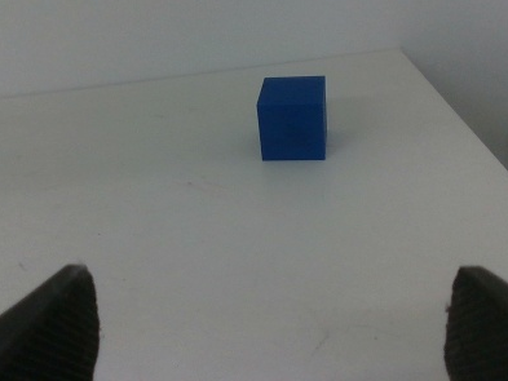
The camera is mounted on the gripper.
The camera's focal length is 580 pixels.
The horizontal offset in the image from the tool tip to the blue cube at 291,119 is 3 cm right.
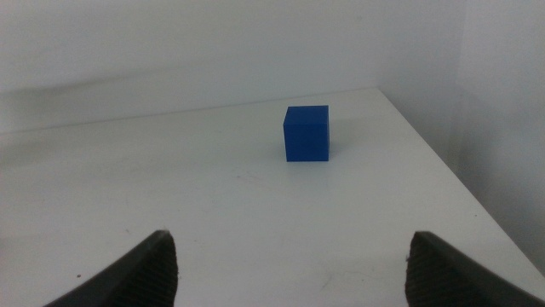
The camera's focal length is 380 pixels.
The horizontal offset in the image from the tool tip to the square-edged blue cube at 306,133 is 3 cm right.
